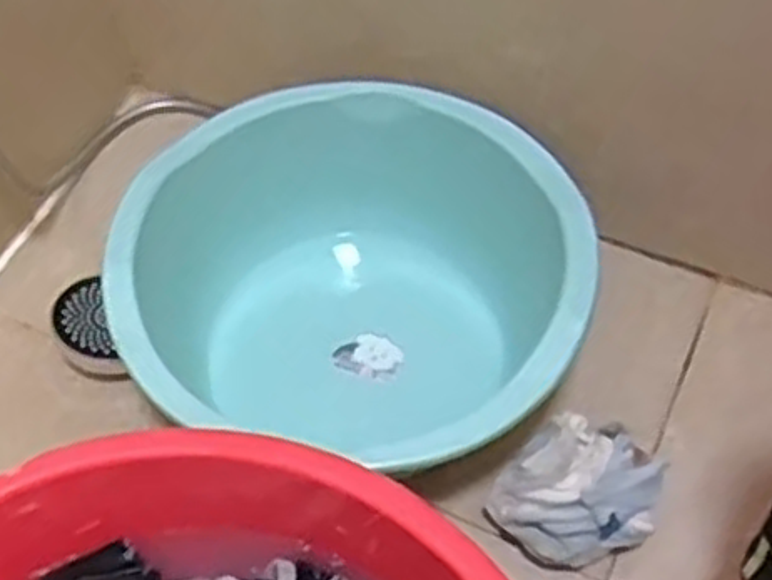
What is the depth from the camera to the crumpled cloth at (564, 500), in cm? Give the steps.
Edges: (631, 436), (527, 556)
Actual size across the view ≈ 12.1 cm
Size in pixels = √((631 - 527)² + (556 - 436)²) = 159 px
Focal length ≈ 1040 px
Depth = focal length × actual size / size in pixels = 1040 × 12.1 / 159 = 79.1 cm
